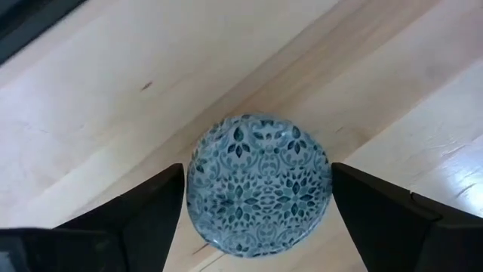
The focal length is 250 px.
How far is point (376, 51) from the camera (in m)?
0.13
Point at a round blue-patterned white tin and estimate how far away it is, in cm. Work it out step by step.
Position in the image: (259, 180)
Edge pixels: (186, 185), (331, 185)
Apparent span = 331 - 186 = 145 px
Actual span: about 5.8 cm
Depth = focal length * actual span / apparent span = 250 * 5.8 / 145 = 10.0 cm
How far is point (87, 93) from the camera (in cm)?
11.2
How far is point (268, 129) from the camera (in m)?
0.09
